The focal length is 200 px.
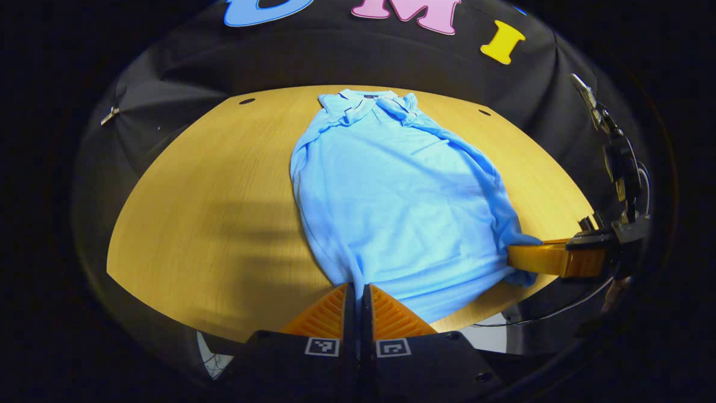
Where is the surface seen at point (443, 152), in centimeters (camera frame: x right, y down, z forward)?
(12.9, -8.4, 26.5)

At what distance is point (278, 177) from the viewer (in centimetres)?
21.4

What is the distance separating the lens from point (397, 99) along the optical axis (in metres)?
0.415

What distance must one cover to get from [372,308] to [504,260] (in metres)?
0.154

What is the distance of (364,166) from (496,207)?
176 mm

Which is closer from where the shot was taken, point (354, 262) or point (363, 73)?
point (354, 262)

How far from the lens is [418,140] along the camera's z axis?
28.4cm

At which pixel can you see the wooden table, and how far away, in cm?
(216, 182), 20.3 cm

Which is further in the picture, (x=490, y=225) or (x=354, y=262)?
(x=490, y=225)

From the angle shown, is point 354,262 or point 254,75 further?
point 254,75

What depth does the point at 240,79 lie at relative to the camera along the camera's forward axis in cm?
42.6

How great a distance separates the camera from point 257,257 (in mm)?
147

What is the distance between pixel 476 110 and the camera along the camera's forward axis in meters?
0.525

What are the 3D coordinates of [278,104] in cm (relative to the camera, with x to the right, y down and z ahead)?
(-20.0, -27.6, 39.8)

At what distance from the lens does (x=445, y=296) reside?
131mm

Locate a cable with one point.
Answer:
(549, 315)

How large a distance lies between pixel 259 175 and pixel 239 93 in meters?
0.565

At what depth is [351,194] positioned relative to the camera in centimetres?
20.1

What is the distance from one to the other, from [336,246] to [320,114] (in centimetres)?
29.6

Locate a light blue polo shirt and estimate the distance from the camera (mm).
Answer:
(392, 194), 205 mm
